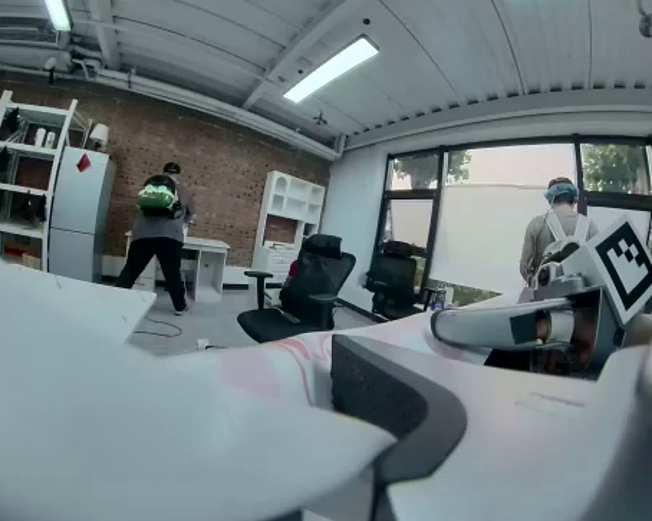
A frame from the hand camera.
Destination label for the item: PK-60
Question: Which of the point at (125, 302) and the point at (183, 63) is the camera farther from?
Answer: point at (183, 63)

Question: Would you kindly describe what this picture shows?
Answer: It shows an indoor workspace with two people facing away from the camera, office chairs, shelving and large windows, with white surfaces close to the camera.

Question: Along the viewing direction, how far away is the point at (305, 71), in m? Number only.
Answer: 1.83

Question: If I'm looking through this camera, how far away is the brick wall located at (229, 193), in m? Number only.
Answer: 2.81

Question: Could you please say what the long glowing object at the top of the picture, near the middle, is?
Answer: A ceiling light

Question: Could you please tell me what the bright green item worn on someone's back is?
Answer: A backpack

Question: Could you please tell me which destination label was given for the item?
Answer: PK-60

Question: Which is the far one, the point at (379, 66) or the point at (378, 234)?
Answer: point at (378, 234)

